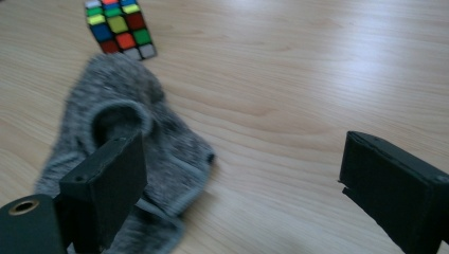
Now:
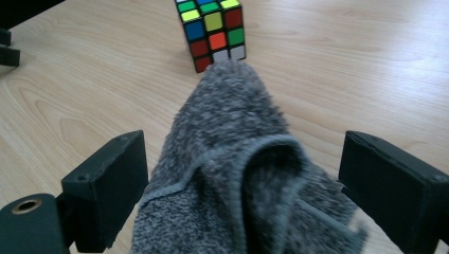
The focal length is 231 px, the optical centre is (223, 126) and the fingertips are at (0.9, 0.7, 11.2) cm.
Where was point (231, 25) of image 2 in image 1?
[136, 27]
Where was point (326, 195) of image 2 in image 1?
[191, 151]
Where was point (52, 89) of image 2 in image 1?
out of view
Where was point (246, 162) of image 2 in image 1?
[93, 119]
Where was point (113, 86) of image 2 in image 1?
[35, 85]
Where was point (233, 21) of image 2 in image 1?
[136, 24]
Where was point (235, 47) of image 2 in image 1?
[143, 46]
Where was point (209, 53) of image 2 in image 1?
[120, 52]
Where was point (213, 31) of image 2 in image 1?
[120, 32]
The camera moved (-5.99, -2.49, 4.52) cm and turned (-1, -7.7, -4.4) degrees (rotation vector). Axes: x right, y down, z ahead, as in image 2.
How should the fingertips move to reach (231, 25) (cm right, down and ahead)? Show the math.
In image 1: (136, 27)
Lens distortion: small
With the camera's turn undone = (136, 27) rotated by (1, 7.7, 4.4) degrees = (177, 21)
Disparity in x = 177 - 231 = -54 px
Pixels from centre = 177 - 223 = -46 px
Depth = (focal length * move right - pixels from centre * move ahead) / disparity = (231 * (-5.99) - (-46) * 4.52) / (-54) = (-1383.69 - (-207.92)) / (-54) = -1175.77 / (-54) = 21.8 cm
Right of the camera = (x - centre x) * depth / focal length = (231 - 223) * 21.8 / 231 = 0.8 cm
Down from the camera = (y - centre y) * depth / focal length = (25 - 126) * 21.8 / 231 = -9.5 cm
From the fingertips = (right, down, depth) - fingertips = (0.8, -9.5, 21.8) - (0.9, 0.7, 11.2) = (-0.1, -10.2, 10.6) cm
Is that point where the fingertips would close? no
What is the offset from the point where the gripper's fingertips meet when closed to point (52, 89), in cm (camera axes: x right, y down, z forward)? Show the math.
In image 1: out of view, so can't triangulate
Estimated depth: about 26.9 cm
Right of the camera: about -20.2 cm
Down from the camera: about -4.4 cm
From the fingertips = (right, down, depth) - fingertips = (-20.2, -4.4, 26.9) - (0.9, 0.7, 11.2) = (-21.1, -5.1, 15.7) cm
Is that point where the fingertips would close? no
